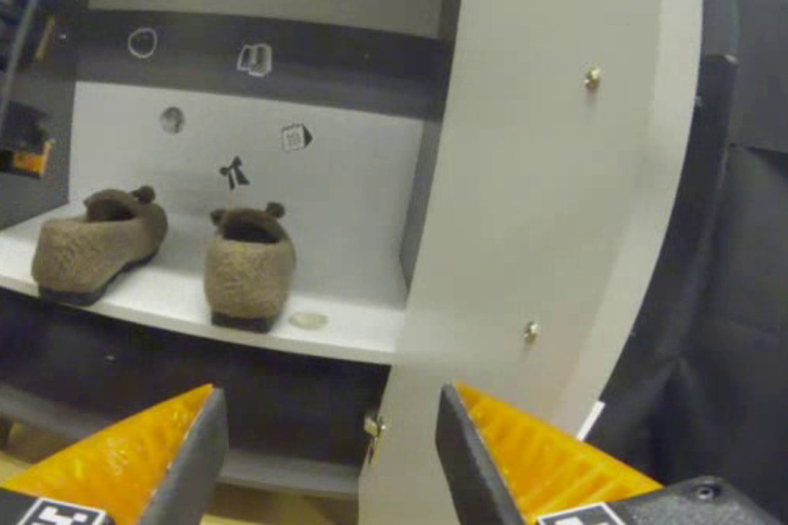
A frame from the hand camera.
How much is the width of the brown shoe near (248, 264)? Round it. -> 0.07m.
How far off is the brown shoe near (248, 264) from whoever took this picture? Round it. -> 0.40m.
